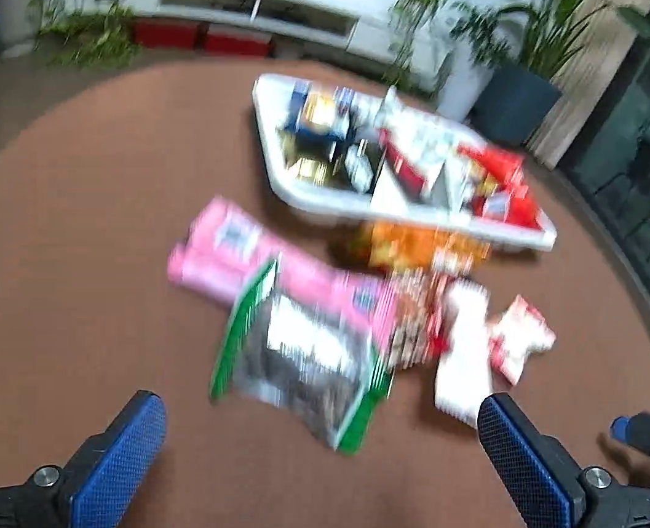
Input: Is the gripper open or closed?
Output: The gripper is open.
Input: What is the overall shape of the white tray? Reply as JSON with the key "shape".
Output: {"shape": "rectangular"}
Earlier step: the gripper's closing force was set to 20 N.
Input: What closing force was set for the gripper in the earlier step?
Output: 20 N
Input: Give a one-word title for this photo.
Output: Snacks
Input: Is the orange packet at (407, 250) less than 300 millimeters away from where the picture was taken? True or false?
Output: True.
